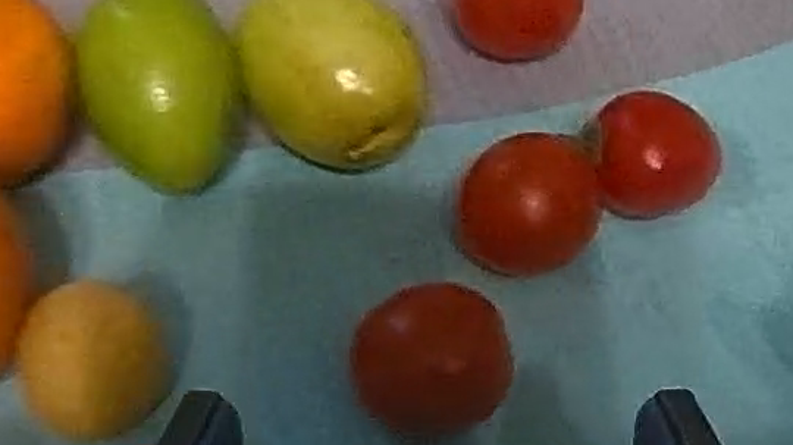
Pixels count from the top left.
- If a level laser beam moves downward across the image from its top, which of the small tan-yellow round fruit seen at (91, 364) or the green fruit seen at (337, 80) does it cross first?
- The green fruit
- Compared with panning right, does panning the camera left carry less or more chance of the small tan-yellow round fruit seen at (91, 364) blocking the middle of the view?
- More
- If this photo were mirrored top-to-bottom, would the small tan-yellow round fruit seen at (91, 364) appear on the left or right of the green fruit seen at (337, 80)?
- Left
